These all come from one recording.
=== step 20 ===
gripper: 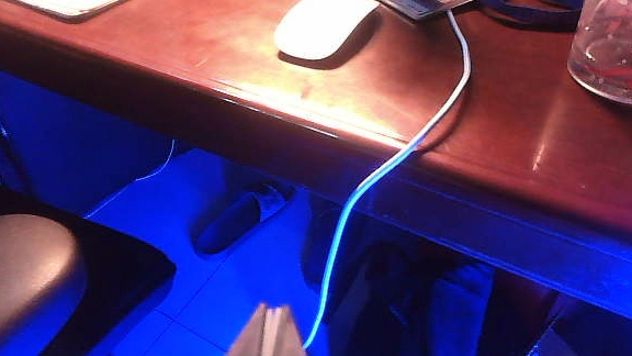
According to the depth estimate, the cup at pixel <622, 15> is 298 mm from the camera.
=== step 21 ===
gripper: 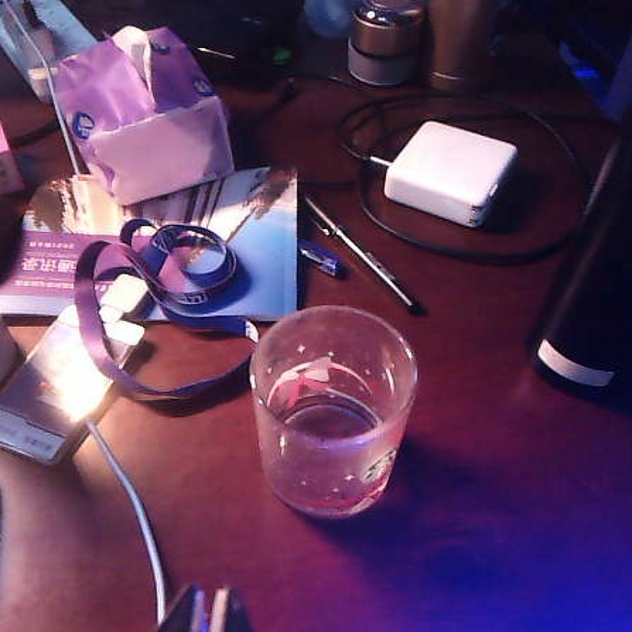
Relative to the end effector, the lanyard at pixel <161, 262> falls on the left.
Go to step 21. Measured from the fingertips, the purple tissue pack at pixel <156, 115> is 409 mm away.
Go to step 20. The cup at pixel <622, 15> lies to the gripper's right.
